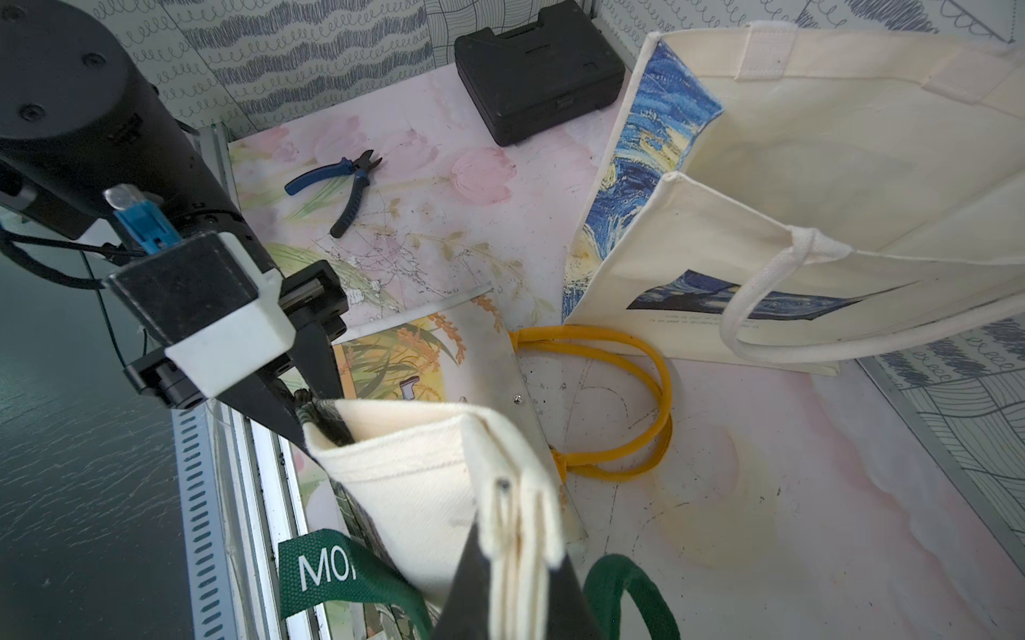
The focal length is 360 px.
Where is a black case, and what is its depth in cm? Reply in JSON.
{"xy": [538, 74], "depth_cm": 55.9}
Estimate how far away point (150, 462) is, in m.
0.43
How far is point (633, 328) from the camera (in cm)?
46.1
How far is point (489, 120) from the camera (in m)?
0.56
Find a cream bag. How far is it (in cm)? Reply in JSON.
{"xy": [834, 188], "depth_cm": 36.8}
